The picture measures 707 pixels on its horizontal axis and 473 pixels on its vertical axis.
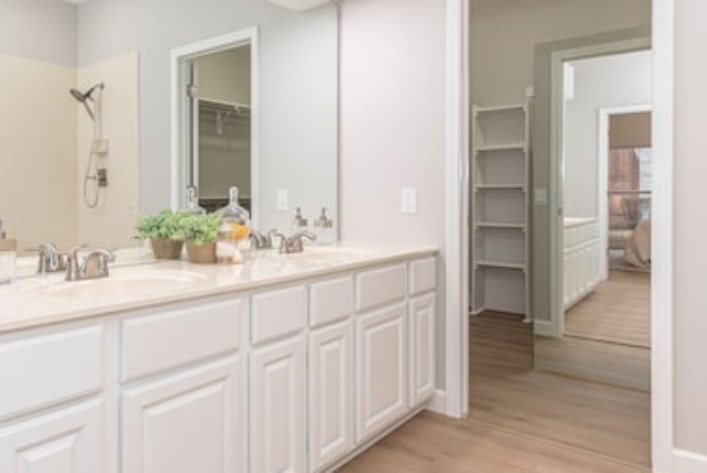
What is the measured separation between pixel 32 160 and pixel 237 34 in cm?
124

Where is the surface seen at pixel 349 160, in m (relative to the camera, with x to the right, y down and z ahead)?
(-0.04, -0.41, 3.16)

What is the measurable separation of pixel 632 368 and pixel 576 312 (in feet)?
4.96

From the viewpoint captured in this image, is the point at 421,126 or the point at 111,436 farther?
the point at 421,126

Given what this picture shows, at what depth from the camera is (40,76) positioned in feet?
5.98

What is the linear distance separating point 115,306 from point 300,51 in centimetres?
207

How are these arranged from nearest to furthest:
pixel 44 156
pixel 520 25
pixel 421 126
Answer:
1. pixel 44 156
2. pixel 421 126
3. pixel 520 25

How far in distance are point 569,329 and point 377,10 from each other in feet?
10.4

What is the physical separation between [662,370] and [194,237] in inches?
73.9

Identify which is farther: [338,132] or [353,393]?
[338,132]

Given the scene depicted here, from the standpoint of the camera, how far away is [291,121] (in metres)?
3.00

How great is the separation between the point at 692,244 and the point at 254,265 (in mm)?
1640

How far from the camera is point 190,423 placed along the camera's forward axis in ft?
5.07

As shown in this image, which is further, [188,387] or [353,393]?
[353,393]

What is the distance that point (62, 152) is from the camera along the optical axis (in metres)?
1.90

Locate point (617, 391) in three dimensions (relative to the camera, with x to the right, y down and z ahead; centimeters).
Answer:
(144, 86, 354)

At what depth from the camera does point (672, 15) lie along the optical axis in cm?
237

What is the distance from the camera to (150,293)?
1.47m

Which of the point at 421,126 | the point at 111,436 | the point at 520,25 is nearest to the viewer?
the point at 111,436

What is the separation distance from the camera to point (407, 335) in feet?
8.90

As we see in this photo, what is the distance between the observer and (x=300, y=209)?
120 inches

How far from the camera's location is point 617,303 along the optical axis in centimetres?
587

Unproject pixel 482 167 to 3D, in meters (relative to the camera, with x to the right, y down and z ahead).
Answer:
(1.19, -0.66, 5.77)
